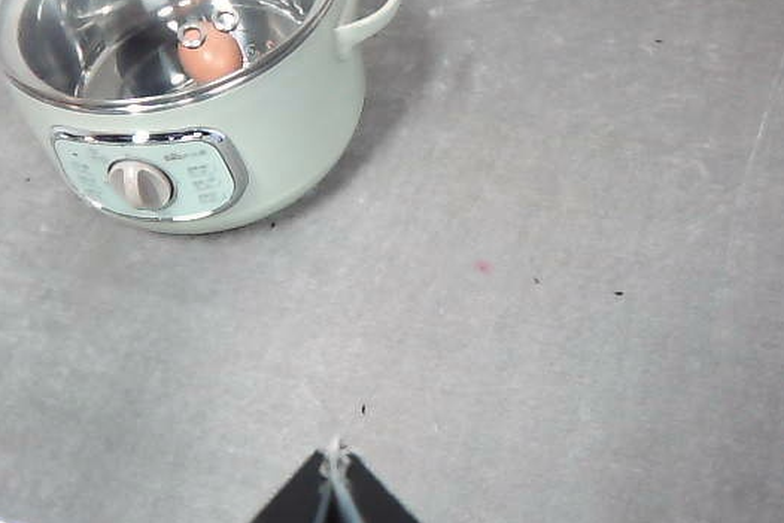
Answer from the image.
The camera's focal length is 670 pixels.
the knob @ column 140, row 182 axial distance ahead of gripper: 30.9 cm.
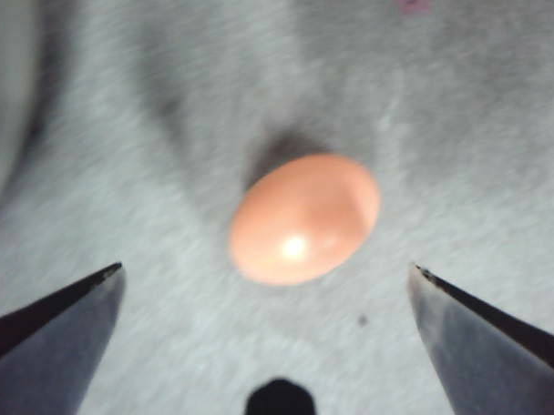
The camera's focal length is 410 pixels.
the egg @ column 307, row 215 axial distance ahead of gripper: 2.3 cm.
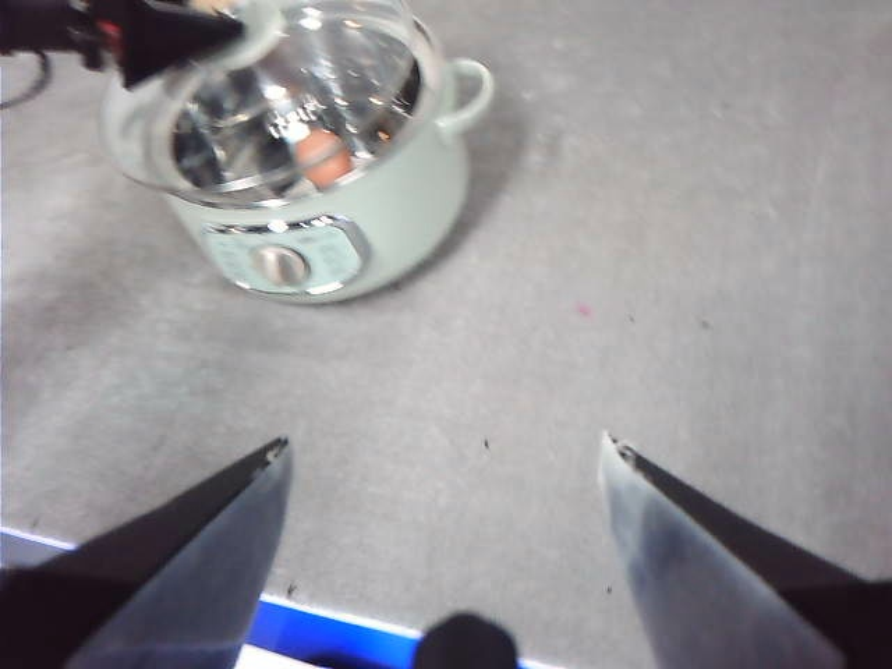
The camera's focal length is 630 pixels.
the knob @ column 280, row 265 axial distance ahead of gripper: 32.9 cm.
